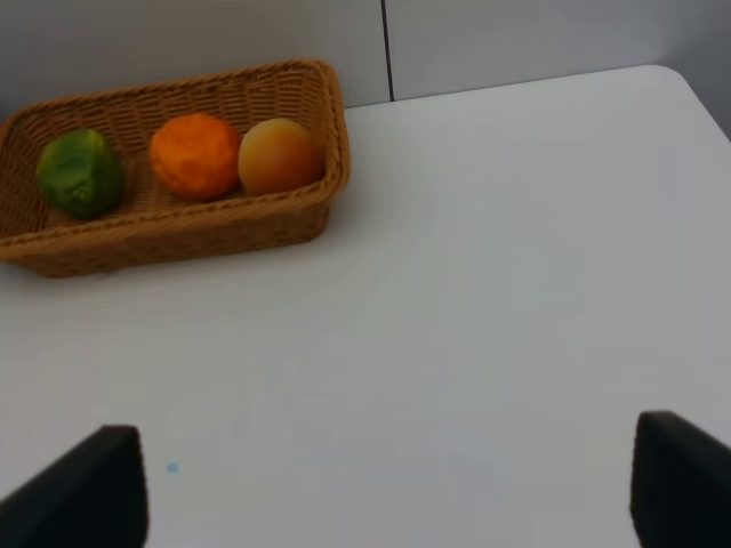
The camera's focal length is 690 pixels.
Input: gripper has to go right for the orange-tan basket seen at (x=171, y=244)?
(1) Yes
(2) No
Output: (2)
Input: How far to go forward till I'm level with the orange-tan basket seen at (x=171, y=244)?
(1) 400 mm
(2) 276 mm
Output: (1)
